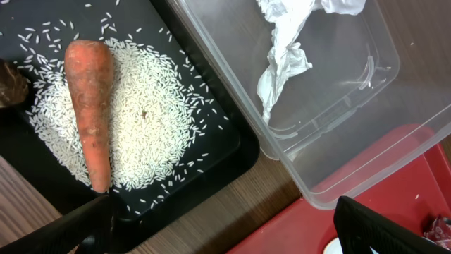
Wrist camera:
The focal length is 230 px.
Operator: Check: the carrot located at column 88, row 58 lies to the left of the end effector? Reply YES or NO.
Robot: YES.
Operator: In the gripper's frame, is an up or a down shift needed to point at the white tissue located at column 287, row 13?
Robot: Up.
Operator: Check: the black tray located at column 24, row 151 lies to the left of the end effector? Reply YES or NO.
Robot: YES.
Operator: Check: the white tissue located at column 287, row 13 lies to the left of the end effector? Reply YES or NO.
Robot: NO.
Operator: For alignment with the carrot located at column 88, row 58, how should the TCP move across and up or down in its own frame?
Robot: Left by 11.1 cm, up by 4.1 cm.
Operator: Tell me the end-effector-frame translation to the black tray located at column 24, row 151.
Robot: Left by 19.1 cm, down by 4.3 cm, forward by 11.2 cm.
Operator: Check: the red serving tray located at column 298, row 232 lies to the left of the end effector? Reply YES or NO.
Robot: NO.
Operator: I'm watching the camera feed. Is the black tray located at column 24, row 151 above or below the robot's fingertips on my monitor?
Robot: Above.
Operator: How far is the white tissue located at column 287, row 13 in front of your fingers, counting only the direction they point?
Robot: ~15.7 cm.
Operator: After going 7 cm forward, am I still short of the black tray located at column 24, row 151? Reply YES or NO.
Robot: YES.
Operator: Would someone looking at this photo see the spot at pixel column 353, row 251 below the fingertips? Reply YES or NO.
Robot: YES.
